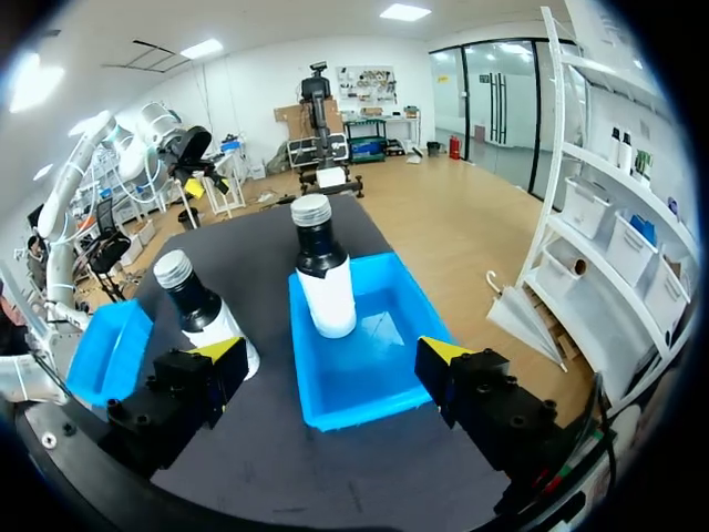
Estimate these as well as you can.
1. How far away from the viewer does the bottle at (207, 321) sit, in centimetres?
21.4 centimetres
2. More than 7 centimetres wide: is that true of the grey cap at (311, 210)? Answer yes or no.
No
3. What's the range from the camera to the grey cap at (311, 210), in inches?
8.8 inches
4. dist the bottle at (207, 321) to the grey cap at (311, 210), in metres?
0.161 metres
